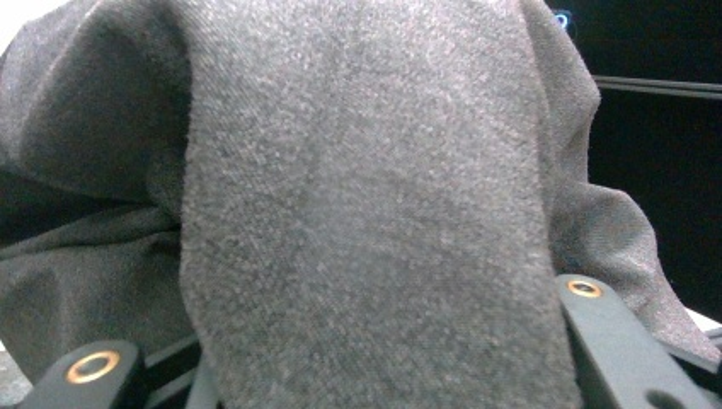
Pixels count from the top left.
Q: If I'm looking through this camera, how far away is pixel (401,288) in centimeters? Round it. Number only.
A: 6
